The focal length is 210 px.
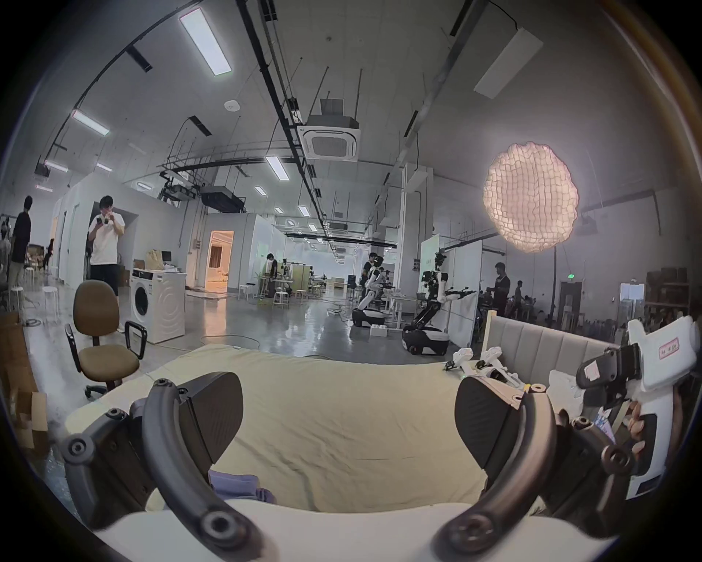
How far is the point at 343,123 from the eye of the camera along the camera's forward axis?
8.701 ft

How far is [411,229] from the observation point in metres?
6.23

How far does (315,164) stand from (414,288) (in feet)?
18.43

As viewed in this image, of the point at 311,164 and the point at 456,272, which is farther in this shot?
the point at 311,164

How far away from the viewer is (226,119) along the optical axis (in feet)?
12.87

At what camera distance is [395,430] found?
59.9 centimetres

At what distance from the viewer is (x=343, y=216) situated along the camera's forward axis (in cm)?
829.7

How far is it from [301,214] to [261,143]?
322.8 centimetres

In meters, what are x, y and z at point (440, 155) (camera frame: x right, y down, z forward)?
(2.752, -3.918, 5.299)

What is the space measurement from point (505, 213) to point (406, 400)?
1547 millimetres

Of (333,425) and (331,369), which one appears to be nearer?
(333,425)

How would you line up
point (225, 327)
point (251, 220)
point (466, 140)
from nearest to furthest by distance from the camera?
point (225, 327) < point (466, 140) < point (251, 220)

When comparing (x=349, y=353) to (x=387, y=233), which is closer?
(x=349, y=353)

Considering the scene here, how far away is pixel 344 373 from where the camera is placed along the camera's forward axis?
106.0cm

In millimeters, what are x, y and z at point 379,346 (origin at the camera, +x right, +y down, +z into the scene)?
(437, 1015, 3125)

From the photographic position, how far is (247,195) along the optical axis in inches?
268.12

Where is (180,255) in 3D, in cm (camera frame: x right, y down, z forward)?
(-584.7, -90.9, 548.7)

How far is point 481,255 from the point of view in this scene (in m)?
2.70

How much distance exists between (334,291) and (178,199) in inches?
263.32

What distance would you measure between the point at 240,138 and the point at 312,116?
12.929 ft

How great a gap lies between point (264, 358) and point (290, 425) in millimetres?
613

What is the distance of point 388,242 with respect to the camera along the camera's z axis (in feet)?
25.03

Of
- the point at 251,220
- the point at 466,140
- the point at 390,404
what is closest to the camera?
the point at 390,404
